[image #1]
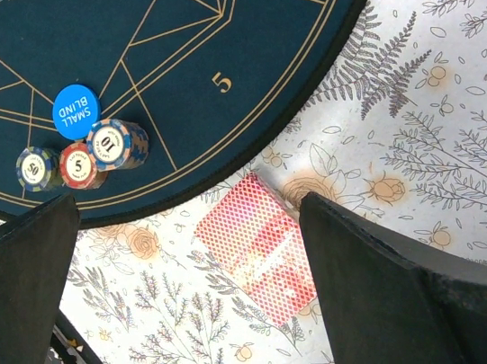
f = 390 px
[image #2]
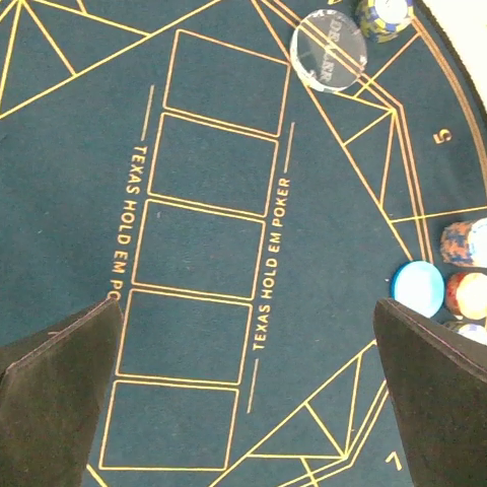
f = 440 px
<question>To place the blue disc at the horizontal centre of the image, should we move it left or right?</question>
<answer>left</answer>
